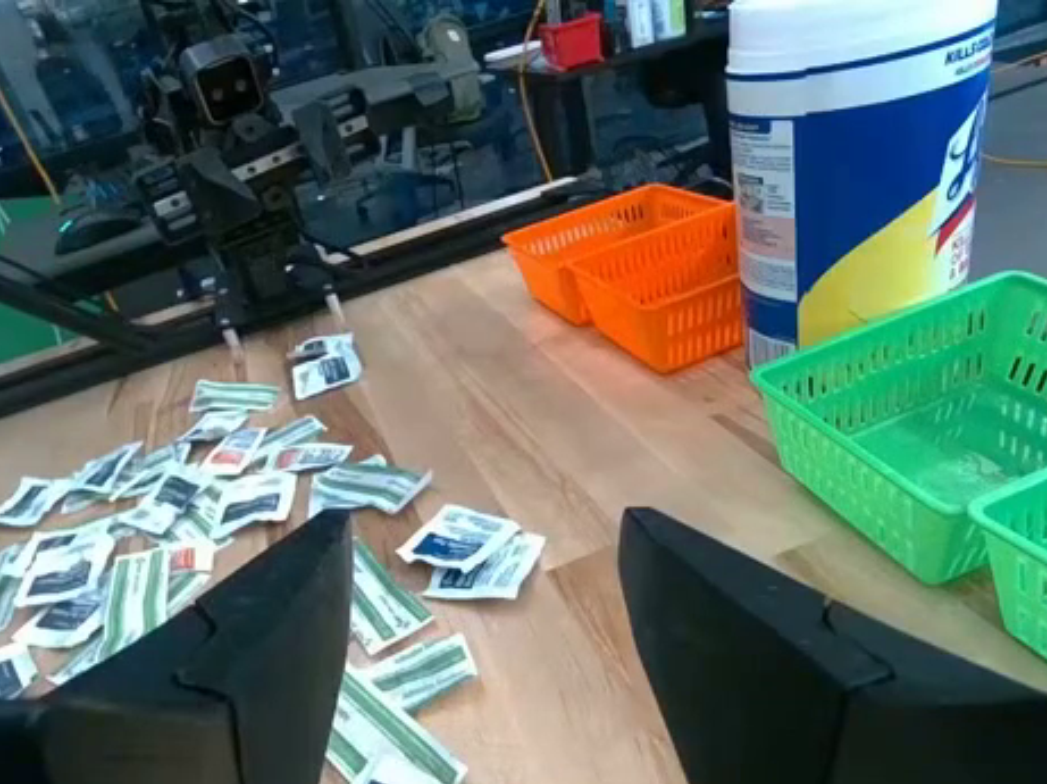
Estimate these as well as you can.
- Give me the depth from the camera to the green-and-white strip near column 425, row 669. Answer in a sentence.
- The green-and-white strip near column 425, row 669 sits 324 mm from the camera.
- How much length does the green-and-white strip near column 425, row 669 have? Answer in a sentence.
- The actual length of the green-and-white strip near column 425, row 669 is close to 41 mm.
